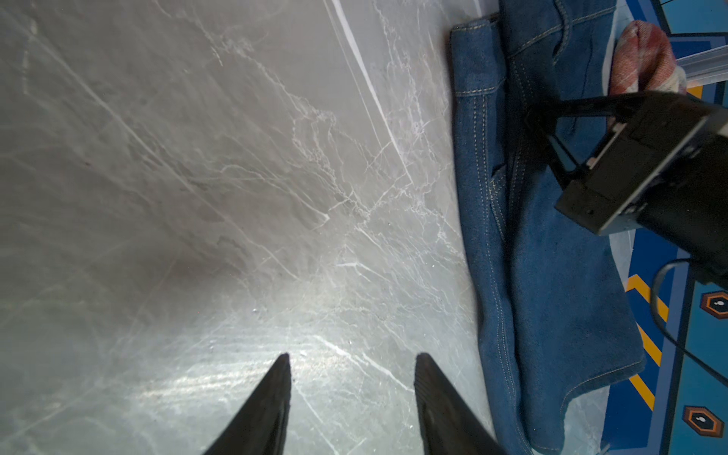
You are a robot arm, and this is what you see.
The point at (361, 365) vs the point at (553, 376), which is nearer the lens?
the point at (361, 365)
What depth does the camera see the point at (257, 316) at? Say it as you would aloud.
five inches
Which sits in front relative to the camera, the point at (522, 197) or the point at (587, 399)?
the point at (522, 197)
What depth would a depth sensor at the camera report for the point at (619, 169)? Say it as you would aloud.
six inches
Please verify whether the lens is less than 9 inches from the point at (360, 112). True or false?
true
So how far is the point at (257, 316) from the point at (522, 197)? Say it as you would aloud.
nine inches
